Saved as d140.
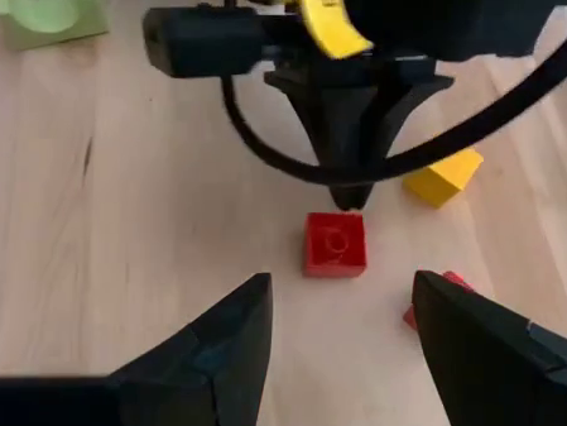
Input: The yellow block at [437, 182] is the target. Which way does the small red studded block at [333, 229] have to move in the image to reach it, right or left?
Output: right
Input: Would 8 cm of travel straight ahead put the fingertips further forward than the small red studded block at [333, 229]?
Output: No.
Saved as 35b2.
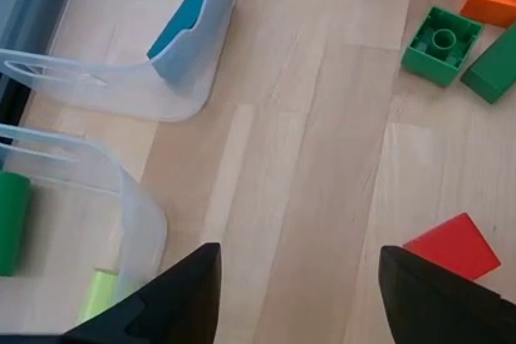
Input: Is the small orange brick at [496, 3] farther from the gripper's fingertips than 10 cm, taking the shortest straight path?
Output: Yes.
